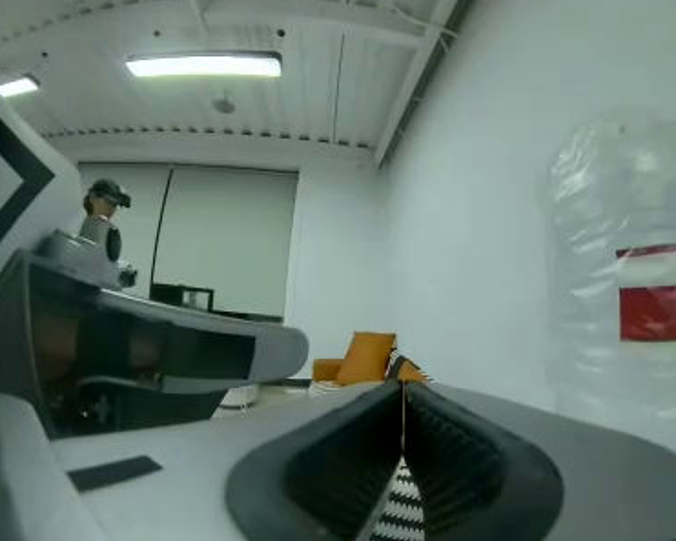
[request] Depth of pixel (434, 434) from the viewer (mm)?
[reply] 85 mm
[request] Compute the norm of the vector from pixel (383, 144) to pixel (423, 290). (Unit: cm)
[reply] 163.5 cm
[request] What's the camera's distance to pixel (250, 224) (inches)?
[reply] 116.1 in
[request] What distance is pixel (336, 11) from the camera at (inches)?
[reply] 53.0 in
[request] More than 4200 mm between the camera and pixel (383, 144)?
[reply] Nope
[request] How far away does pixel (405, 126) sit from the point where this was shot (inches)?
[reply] 91.8 in
